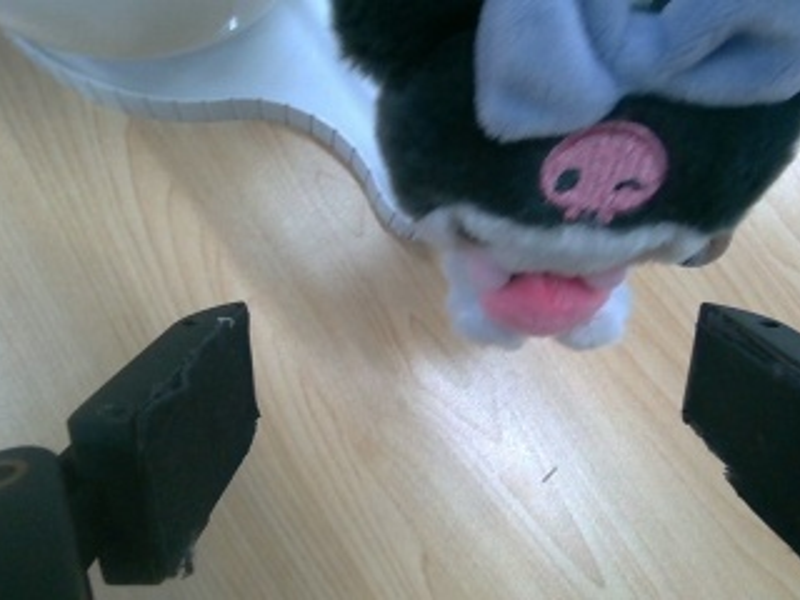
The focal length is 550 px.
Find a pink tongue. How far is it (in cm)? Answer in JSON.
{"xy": [543, 303], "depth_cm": 12.7}
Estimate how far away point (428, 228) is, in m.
0.105
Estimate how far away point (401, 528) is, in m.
0.207
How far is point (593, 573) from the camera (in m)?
0.218
